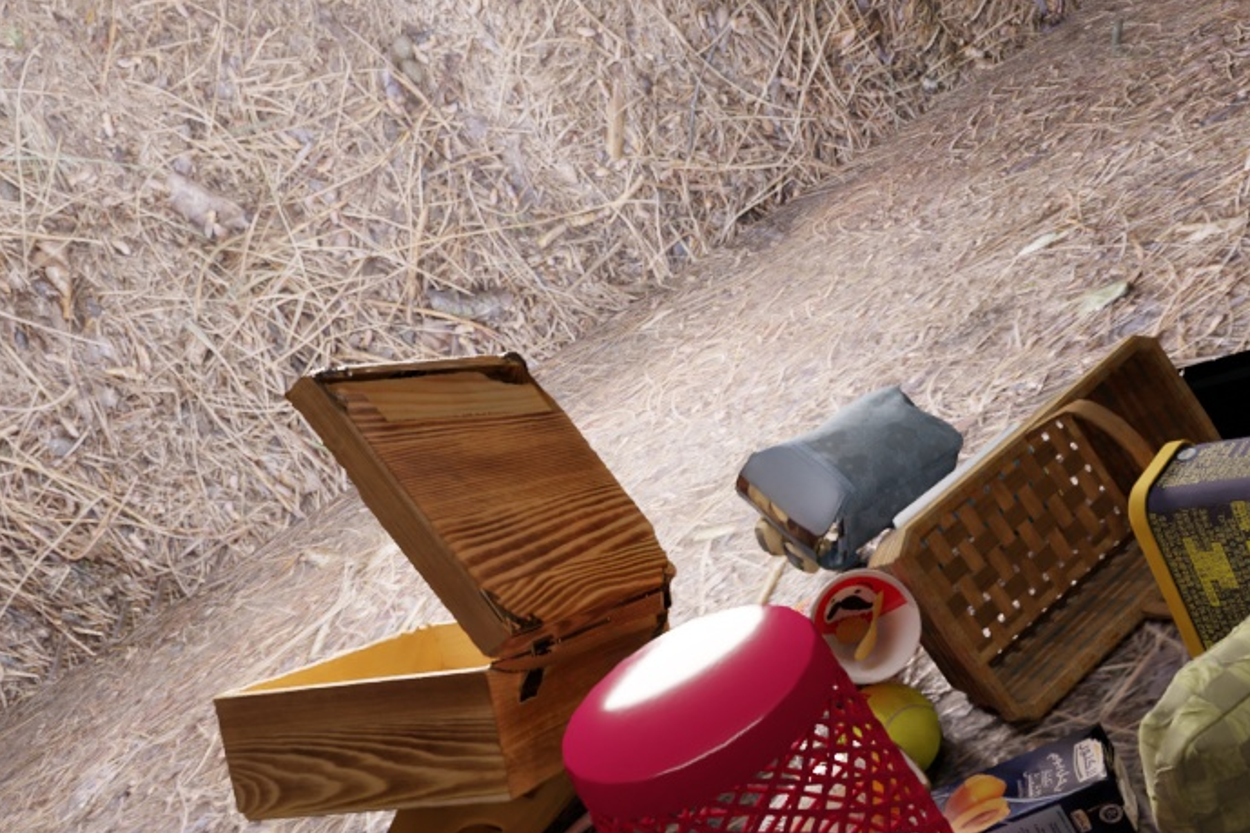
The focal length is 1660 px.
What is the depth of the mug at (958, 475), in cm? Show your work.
Edges: (1028, 416), (882, 565)
Actual size ~ 16.1 cm
Size in the image = sqrt((1028 - 882)**2 + (565 - 416)**2) = 209 px
Distance from the camera = focal length * actual size / size in the image = 1660 * 16.1 / 209 = 127.9 cm
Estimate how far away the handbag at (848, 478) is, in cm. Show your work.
Edges: (758, 540), (961, 435)
Actual size ~ 19.5 cm
Size in the image = sqrt((961 - 758)**2 + (540 - 435)**2) = 229 px
Distance from the camera = focal length * actual size / size in the image = 1660 * 19.5 / 229 = 141.4 cm
